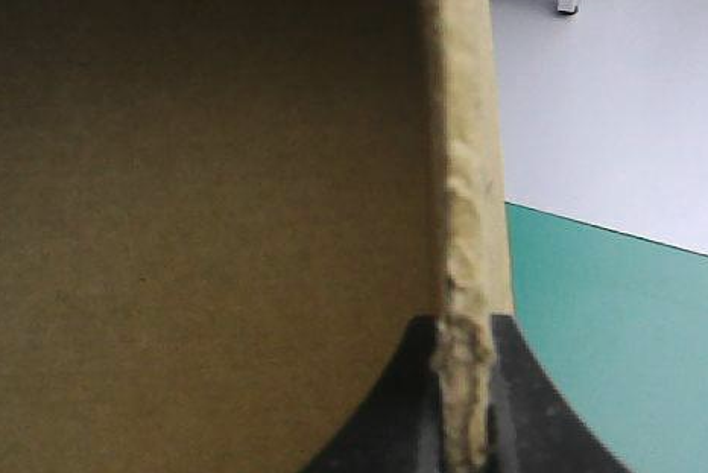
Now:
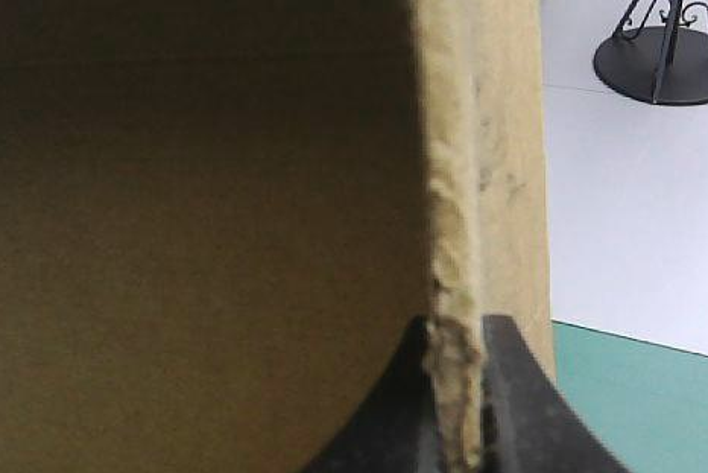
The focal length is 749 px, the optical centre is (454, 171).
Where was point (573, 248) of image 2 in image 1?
[647, 146]
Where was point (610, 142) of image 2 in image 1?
[695, 32]
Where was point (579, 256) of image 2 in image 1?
[653, 154]
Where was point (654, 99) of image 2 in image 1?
out of view
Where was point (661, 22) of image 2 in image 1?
out of view
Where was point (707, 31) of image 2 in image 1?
out of view
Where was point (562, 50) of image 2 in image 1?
out of view
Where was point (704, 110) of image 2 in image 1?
out of view
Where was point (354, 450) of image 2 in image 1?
on the gripper
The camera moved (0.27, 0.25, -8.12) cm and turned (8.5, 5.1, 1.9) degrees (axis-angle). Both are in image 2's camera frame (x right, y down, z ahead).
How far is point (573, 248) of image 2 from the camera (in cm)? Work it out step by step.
Same point in image 1: (647, 146)
Lens distortion: small
With the camera's turn undone = (647, 146) rotated by (-8.5, -5.1, -1.9) degrees = (579, 252)
Parallax in x = 579 − 573 = 6 px, too small to triangulate
Depth by eye ≈ 198.7 cm
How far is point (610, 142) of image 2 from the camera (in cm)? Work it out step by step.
Same point in image 1: (695, 32)
Lens distortion: small
With the camera's turn undone = (695, 32) rotated by (-8.5, -5.1, -1.9) degrees = (617, 140)
Parallax in x = 617 − 610 = 7 px, too small to triangulate
Depth by eye ≈ 232.9 cm
